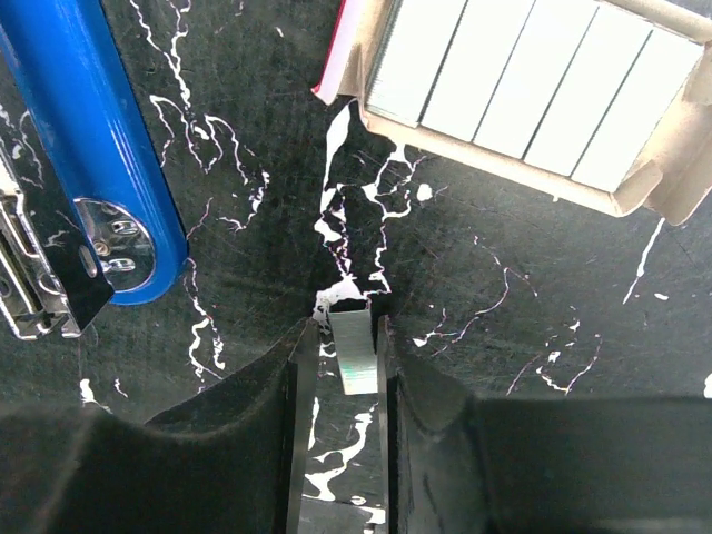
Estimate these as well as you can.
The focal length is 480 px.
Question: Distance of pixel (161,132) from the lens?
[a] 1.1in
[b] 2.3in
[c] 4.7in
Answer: c

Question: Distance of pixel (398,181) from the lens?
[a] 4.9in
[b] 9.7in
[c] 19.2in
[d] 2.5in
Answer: a

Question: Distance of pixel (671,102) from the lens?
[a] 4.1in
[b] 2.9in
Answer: a

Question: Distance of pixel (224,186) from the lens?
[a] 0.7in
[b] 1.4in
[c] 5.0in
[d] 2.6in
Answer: c

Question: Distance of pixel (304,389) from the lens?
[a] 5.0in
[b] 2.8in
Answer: a

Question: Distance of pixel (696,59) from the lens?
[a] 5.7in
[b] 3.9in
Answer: b

